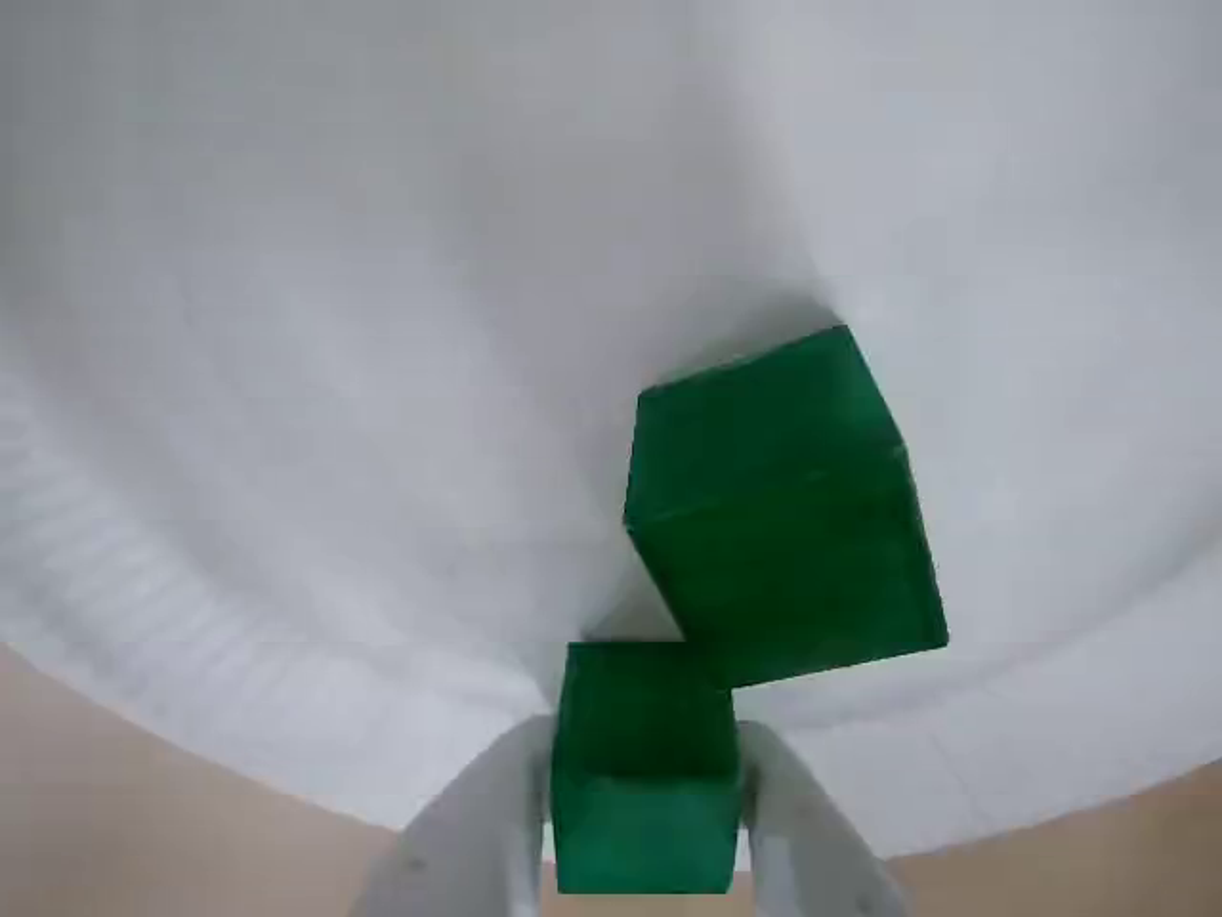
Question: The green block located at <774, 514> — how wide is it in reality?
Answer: 0.026m or so.

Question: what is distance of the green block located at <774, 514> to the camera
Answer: 0.064m.

